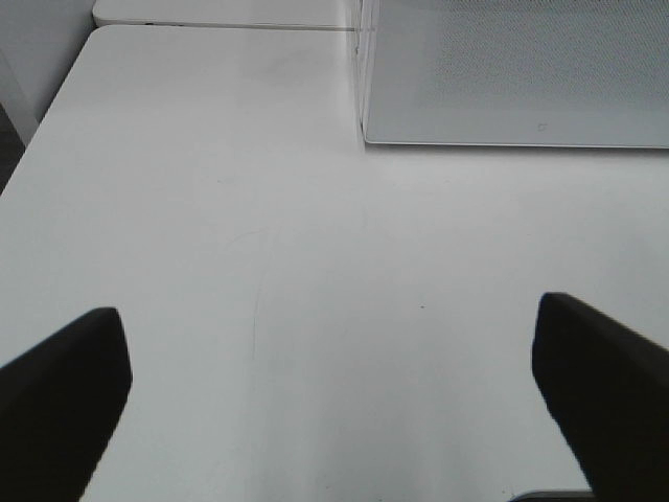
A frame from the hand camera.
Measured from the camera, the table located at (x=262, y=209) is 48 cm away.
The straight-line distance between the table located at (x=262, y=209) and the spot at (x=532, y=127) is 28 cm.
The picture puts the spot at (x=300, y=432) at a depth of 35 cm.
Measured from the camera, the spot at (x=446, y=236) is 47 cm away.
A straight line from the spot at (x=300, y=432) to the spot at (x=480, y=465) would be 12 cm long.
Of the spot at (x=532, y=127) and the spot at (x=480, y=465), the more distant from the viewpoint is the spot at (x=532, y=127).
